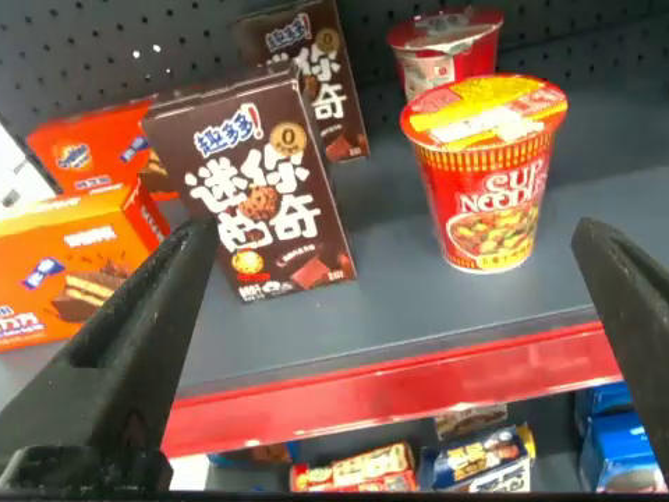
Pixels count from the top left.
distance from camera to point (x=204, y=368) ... 30.2 cm
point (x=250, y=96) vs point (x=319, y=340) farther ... point (x=319, y=340)
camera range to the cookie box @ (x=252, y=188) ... 27.2 cm
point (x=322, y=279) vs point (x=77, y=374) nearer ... point (x=77, y=374)
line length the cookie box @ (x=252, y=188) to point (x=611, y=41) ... 41.2 cm
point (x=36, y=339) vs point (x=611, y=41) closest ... point (x=36, y=339)
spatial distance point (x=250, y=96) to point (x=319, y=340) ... 15.3 cm
